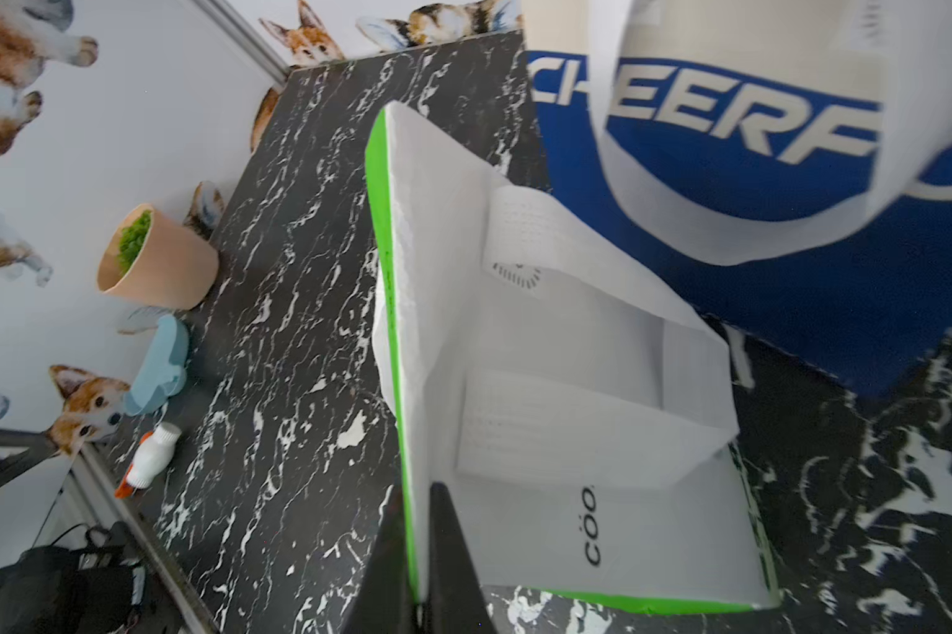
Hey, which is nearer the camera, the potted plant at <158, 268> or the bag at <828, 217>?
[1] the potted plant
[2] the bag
[2]
